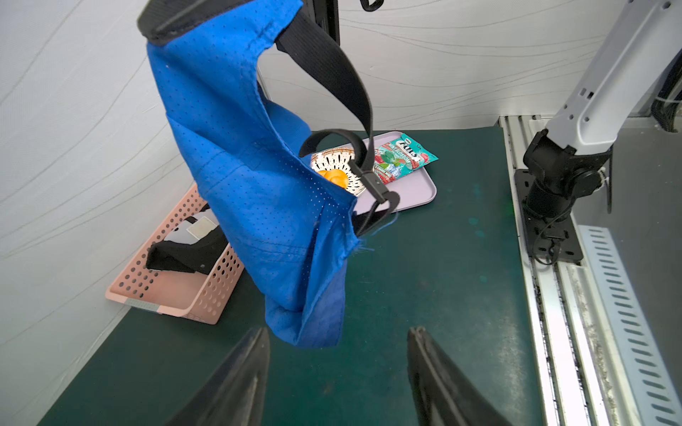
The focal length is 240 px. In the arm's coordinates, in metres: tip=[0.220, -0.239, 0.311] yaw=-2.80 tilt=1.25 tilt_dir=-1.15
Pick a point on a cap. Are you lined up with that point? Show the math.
Cap: at (251, 185)
Where the gripper would land if it went straight down: (388, 417)
Error right in the picture ≈ -0.051 m
Error up in the picture ≈ 0.082 m
Picture right, in the arm's axes = (cos(yaw), sin(yaw)) = (cos(-2.80), sin(-2.80)) = (-0.942, -0.335)
Picture up, in the arm's axes = (-sin(yaw), cos(yaw)) = (0.335, -0.942)
Move = error right × picture right + error up × picture up = -0.051 × (-0.942, -0.335) + 0.082 × (0.335, -0.942) = (0.076, -0.060) m
New position = tip + move = (0.220, -0.239) + (0.076, -0.060) = (0.296, -0.299) m
Distance to move = √(0.076² + (-0.060)²) = 0.097 m
Lined up (within 0.02 m)? 0.097 ≥ 0.02, so no
